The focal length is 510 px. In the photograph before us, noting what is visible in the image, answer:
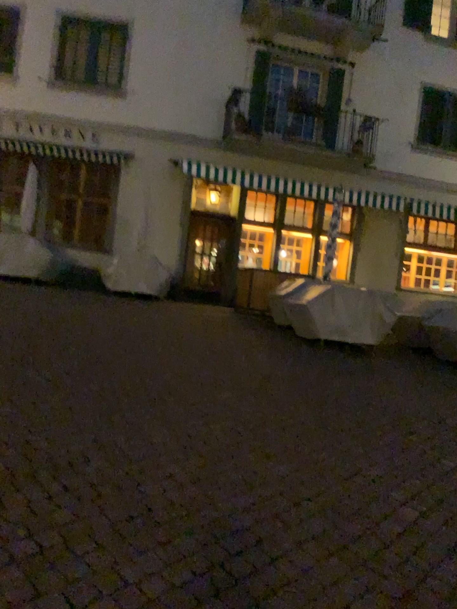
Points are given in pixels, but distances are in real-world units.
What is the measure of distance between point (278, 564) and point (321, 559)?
215 millimetres

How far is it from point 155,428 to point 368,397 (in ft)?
7.84

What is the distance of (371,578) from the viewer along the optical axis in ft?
6.55

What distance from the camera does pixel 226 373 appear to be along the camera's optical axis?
15.6 ft

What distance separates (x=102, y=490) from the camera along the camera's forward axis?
2410mm

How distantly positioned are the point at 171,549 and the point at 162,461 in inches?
31.4

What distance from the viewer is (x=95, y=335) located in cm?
496

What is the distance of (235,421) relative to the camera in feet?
11.9

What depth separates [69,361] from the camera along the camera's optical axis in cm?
408

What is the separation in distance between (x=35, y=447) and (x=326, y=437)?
1920 millimetres

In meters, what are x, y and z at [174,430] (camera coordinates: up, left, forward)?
(-0.85, 0.34, 3.24)

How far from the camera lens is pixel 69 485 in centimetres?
241

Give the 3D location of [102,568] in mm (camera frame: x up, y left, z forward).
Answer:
(-973, 450, 1820)

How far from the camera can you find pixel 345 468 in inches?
120

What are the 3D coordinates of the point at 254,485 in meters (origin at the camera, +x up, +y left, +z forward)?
(-0.99, -0.14, 2.68)

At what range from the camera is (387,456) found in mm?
3316

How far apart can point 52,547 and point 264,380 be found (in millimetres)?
3076
